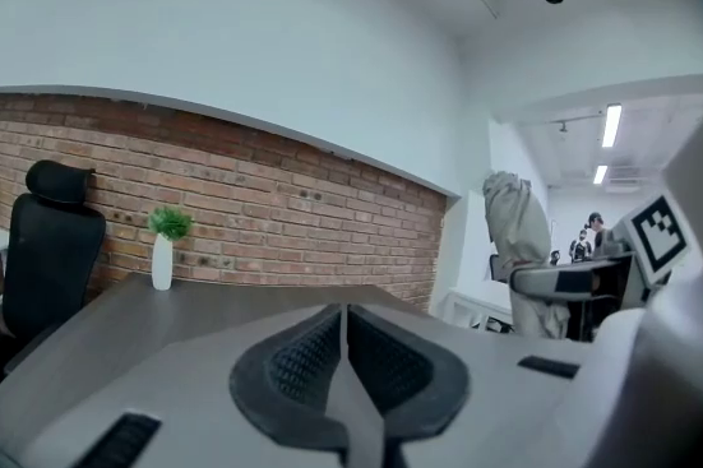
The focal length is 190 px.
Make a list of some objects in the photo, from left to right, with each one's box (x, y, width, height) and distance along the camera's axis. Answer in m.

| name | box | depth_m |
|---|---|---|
| green plant | [149, 207, 44, 34] | 0.534 |
| white desk | [441, 281, 72, 49] | 0.982 |

